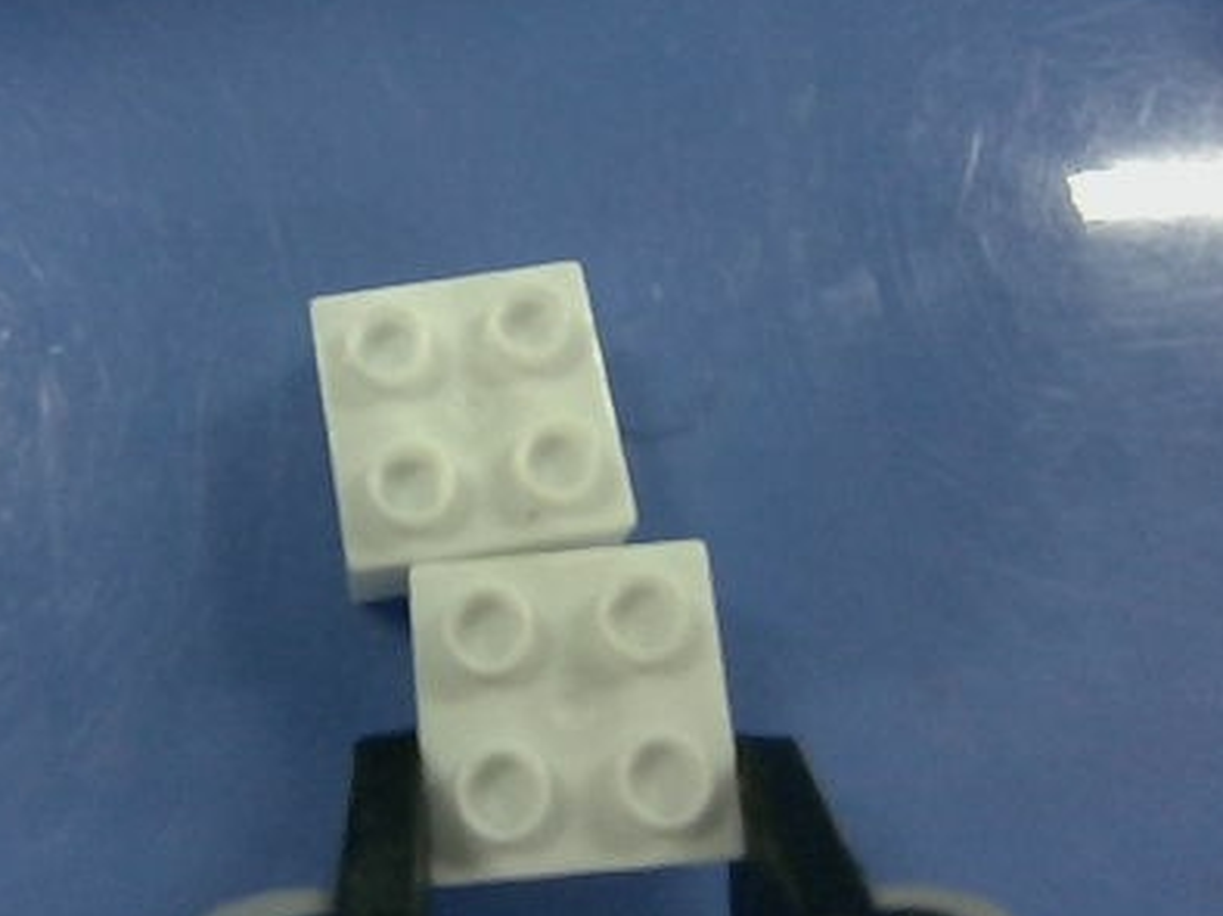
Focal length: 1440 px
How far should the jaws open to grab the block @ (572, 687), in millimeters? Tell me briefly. Around 31 millimeters across.
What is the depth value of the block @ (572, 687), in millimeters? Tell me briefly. 145 millimeters or so.
